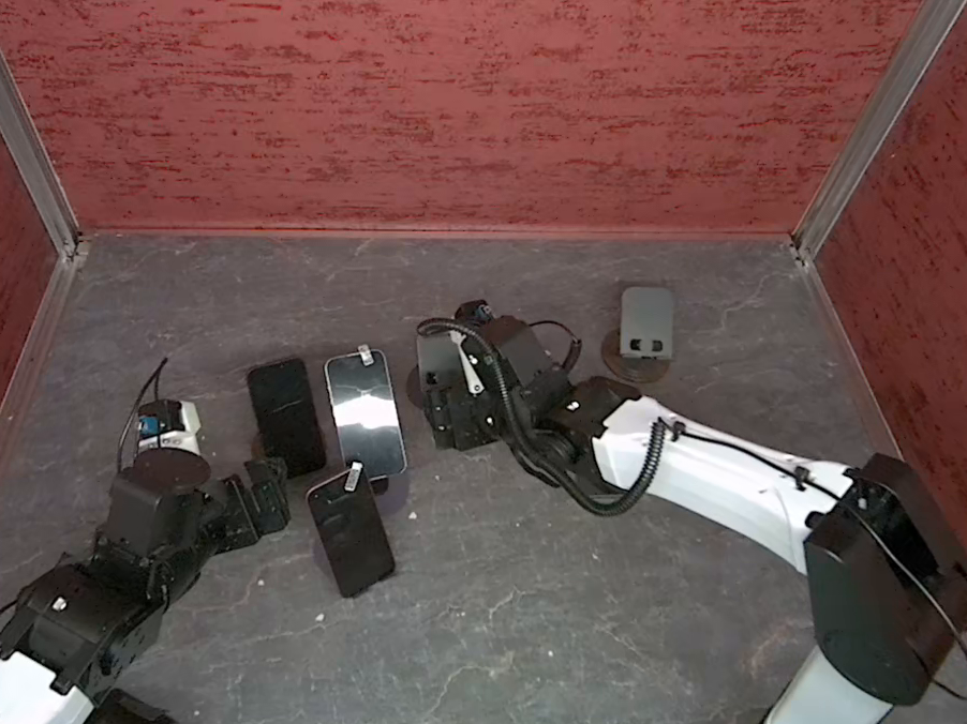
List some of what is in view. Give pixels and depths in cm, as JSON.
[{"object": "grey stand wooden base", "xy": [646, 311], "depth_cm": 103.8}]
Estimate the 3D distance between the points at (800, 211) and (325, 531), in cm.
91.5
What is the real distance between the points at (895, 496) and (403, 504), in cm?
57.1
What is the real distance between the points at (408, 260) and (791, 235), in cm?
63.0
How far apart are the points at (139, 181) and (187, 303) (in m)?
0.21
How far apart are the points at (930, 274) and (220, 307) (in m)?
0.95
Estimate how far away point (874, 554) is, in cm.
45.7
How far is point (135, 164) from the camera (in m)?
1.16
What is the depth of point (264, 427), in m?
0.92
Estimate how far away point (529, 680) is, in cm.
82.5
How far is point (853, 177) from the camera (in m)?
1.15
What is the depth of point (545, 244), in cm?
123.3
